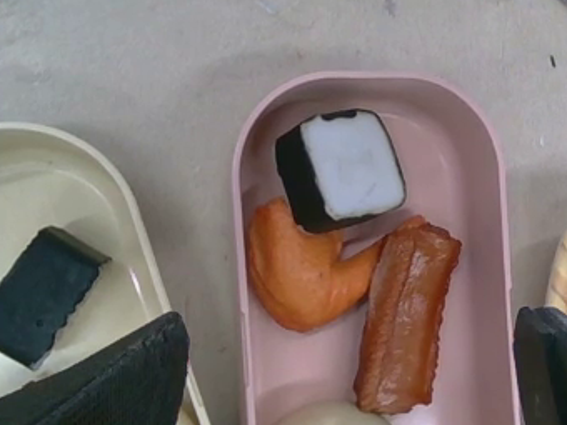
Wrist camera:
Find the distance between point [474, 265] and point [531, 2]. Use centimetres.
12.6 centimetres

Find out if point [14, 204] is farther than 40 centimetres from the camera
no

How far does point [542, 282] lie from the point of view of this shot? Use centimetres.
30.8 centimetres

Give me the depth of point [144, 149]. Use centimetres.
28.7 centimetres

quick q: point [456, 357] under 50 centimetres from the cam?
yes

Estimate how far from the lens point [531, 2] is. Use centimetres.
31.2 centimetres

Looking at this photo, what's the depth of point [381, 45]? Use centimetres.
30.2 centimetres

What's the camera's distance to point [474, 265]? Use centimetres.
28.5 centimetres

